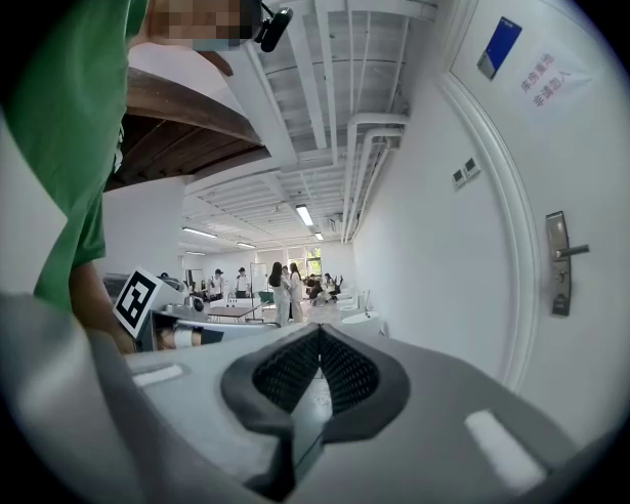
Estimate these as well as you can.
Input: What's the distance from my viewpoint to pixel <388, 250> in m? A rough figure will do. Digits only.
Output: 2.0
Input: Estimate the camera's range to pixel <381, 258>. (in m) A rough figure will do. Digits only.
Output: 2.4
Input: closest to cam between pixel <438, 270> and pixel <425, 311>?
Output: pixel <438, 270>
